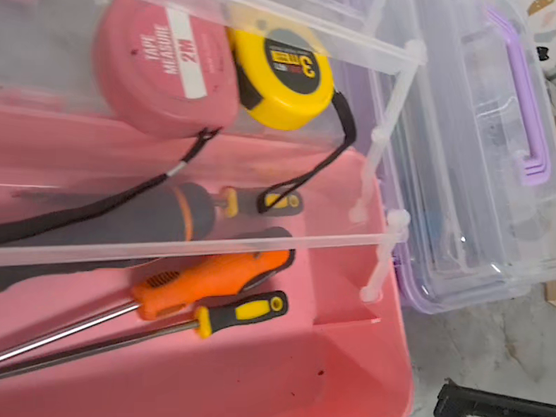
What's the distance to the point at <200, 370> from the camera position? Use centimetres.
27.6 centimetres
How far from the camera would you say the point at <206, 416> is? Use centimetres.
27.2 centimetres
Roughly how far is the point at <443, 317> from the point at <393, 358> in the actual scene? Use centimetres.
16.0 centimetres
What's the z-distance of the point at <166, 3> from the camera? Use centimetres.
20.1 centimetres
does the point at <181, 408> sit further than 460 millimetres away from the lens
Nope
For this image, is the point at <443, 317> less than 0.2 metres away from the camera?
Nope
